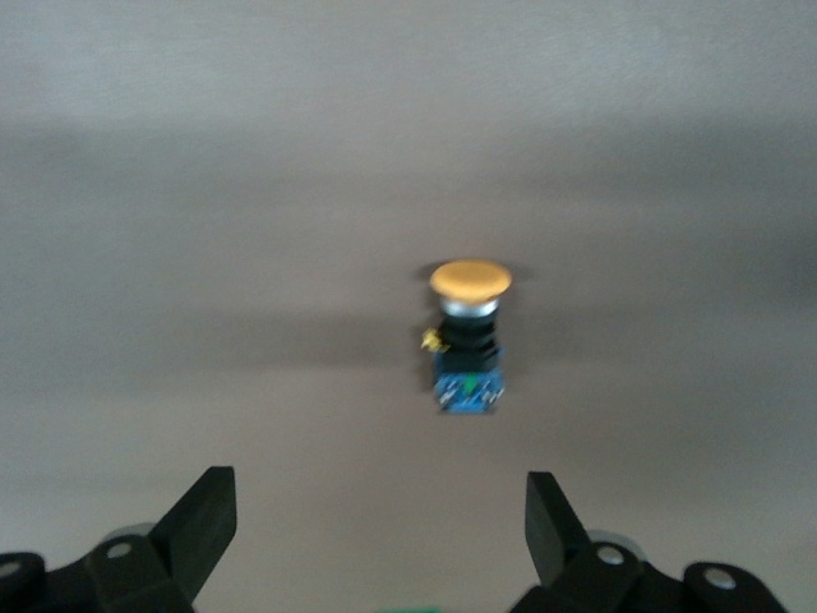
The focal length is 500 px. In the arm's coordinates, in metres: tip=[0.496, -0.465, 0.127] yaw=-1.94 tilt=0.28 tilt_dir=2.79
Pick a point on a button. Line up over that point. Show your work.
Button: pixel (467, 335)
Spot straight below the gripper: (392, 339)
Gap right in the picture ≈ 0.041 m
Gap up in the picture ≈ 0.011 m
Picture right, in the arm's axes = (cos(yaw), sin(yaw)) = (cos(-1.94), sin(-1.94)) = (-0.361, -0.933)
Picture up, in the arm's axes = (-sin(yaw), cos(yaw)) = (0.933, -0.361)
Move = gap right * picture right + gap up * picture up = 0.041 * (-0.361, -0.933) + 0.011 * (0.933, -0.361) = (-0.005, -0.042) m
Target = tip + move = (0.496, -0.465) + (-0.005, -0.042) = (0.491, -0.507) m
Length of the move = sqrt((-0.005)^2 + (-0.042)^2) = 0.042 m
Lined up already (within 0.02 m)? 0.042 >= 0.02, so no
